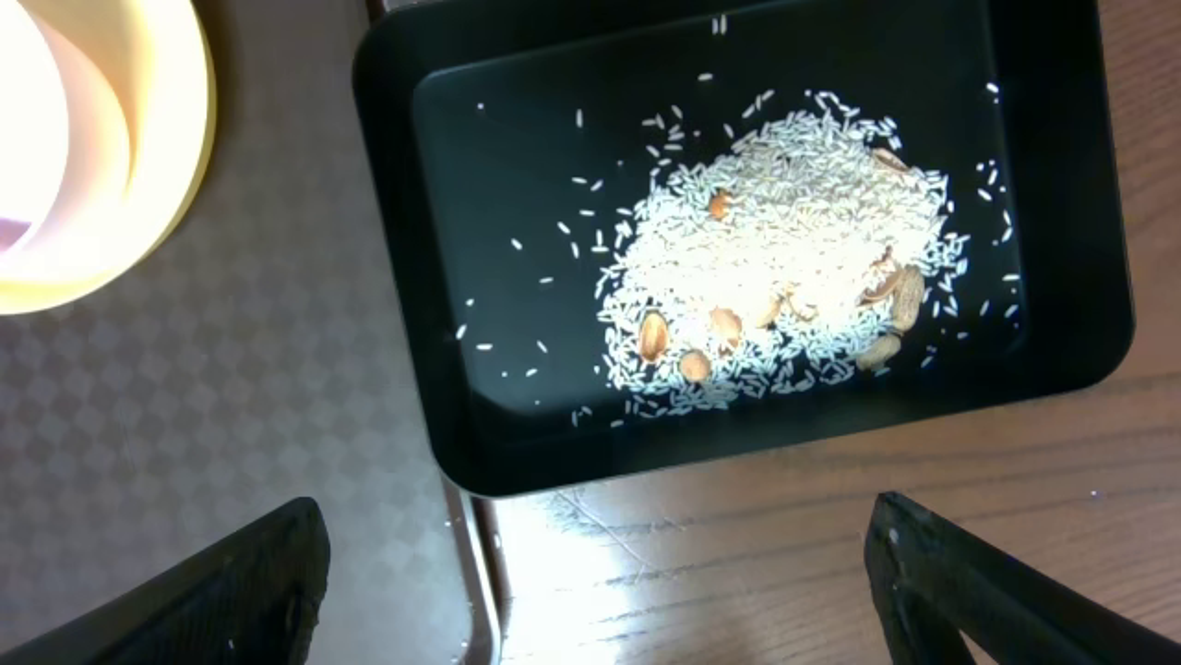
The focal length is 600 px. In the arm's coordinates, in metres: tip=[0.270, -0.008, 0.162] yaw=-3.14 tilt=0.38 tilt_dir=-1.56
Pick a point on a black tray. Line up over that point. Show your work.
Black tray: at (539, 58)
Going straight down, the gripper lands at: (588, 391)
Offset right in the image ≈ -0.023 m
Offset up in the image ≈ 0.144 m
Image right, in the arm's axes = (cos(yaw), sin(yaw)) = (cos(-3.14), sin(-3.14)) = (-1.000, -0.002)
Image up, in the arm's axes = (-sin(yaw), cos(yaw)) = (0.002, -1.000)
Move = offset right × image right + offset up × image up = -0.023 × (-1.000, -0.002) + 0.144 × (0.002, -1.000) = (0.023, -0.144) m
New position = tip + move = (0.270, -0.008) + (0.023, -0.144) = (0.293, -0.152) m
Length of the move = √(0.023² + (-0.144)²) = 0.146 m
Lined up before moving (within 0.02 m)? 0.146 ≥ 0.02, so no
